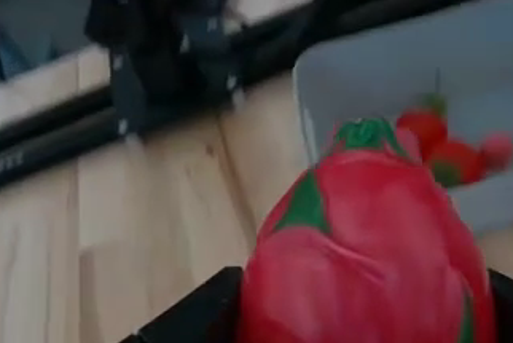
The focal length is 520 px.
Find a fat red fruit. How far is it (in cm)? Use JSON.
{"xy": [367, 332], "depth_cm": 7.9}
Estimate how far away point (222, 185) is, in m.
0.436
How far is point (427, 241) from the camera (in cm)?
8.5
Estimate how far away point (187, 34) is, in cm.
52.3
